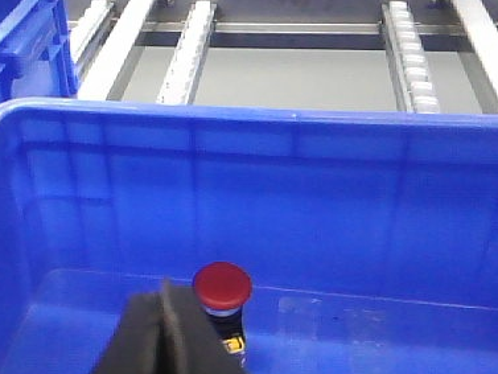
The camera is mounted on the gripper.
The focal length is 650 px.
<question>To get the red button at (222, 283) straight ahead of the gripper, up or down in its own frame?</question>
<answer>Down.</answer>
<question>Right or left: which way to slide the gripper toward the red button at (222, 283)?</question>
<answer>right</answer>
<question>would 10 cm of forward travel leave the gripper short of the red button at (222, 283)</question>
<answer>Yes.</answer>
